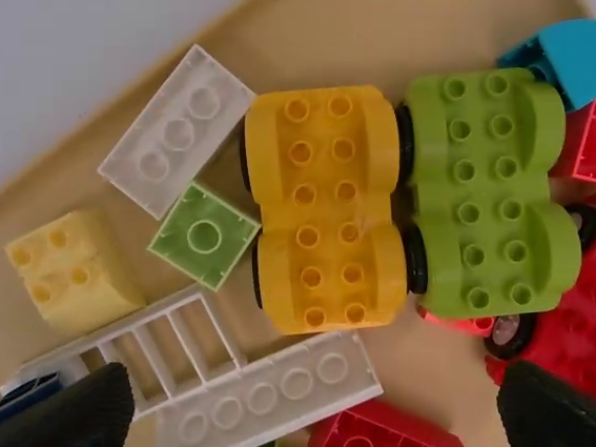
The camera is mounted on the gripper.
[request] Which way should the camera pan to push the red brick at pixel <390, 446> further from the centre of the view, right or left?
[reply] Left.
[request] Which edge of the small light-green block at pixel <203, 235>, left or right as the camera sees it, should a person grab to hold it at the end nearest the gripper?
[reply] Right.
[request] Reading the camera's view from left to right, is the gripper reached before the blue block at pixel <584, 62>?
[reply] Yes.
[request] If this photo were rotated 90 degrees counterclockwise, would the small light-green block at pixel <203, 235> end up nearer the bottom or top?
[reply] Bottom.
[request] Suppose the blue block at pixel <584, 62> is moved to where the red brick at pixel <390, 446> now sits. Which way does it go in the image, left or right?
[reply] Left.
